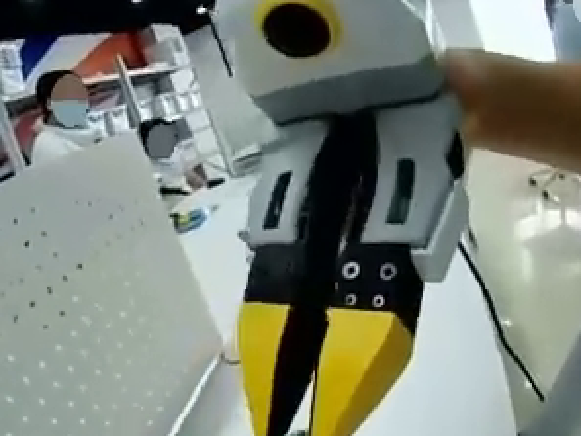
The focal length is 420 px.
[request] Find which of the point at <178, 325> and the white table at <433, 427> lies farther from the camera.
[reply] the point at <178, 325>
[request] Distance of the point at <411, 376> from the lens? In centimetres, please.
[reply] 46.3 centimetres
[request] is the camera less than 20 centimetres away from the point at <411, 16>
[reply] yes
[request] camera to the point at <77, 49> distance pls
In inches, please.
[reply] 145.7 inches
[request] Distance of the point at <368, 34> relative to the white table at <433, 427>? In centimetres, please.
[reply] 39.4 centimetres
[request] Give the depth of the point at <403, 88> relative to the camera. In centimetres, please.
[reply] 14.2 centimetres
